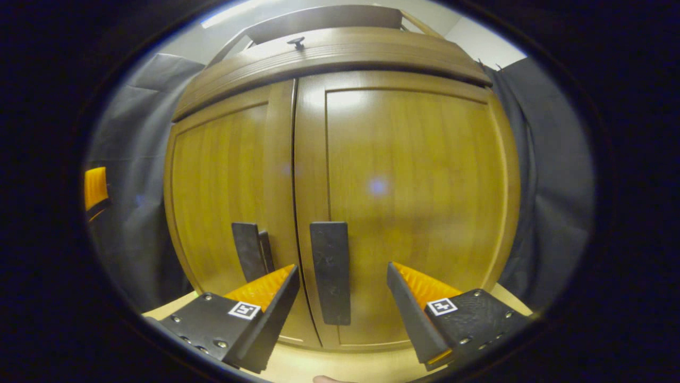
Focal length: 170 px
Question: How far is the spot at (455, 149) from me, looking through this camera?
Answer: roughly 14.4 centimeters

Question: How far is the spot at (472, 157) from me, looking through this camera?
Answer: roughly 14.2 centimeters

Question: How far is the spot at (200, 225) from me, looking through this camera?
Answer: roughly 18.2 centimeters

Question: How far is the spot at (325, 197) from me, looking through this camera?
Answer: roughly 16.1 centimeters

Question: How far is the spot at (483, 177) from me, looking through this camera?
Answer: roughly 14.2 centimeters

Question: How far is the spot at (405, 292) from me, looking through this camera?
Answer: roughly 9.4 centimeters

